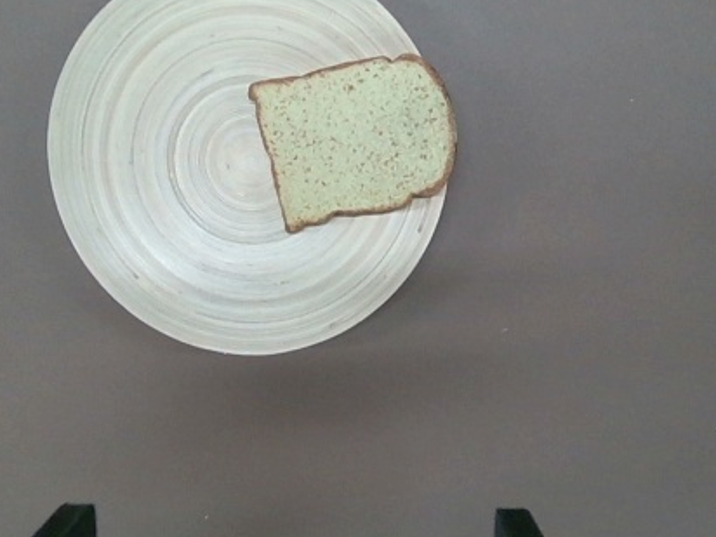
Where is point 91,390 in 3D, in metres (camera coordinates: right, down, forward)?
(-0.230, 0.105, 0.574)

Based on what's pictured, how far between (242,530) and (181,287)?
23.3 cm

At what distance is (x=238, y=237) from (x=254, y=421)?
0.16 m

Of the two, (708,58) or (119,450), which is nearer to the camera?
(708,58)

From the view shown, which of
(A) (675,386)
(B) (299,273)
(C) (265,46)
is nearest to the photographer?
(C) (265,46)

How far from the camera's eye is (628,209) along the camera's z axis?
546 mm

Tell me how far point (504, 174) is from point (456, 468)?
258mm

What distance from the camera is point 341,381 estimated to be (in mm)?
577

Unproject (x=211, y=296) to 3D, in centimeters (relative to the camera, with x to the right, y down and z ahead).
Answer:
(-11.8, 2.2, 53.9)

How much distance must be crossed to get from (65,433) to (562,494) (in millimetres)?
441

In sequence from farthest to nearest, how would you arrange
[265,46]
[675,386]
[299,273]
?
[675,386]
[299,273]
[265,46]

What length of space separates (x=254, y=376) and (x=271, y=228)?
0.13 meters

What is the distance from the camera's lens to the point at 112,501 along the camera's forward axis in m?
0.59

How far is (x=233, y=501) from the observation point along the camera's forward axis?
597 millimetres

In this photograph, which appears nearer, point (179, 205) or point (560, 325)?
point (179, 205)

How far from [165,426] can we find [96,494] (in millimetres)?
92

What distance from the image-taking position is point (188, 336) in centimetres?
54.1

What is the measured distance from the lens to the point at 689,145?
53.5 cm

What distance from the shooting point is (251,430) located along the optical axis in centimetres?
58.4

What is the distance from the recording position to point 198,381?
575 millimetres

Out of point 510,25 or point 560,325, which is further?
point 560,325

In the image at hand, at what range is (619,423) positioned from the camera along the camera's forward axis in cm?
58.7

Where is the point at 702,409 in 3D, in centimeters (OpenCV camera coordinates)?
(29.7, 12.1, 58.5)
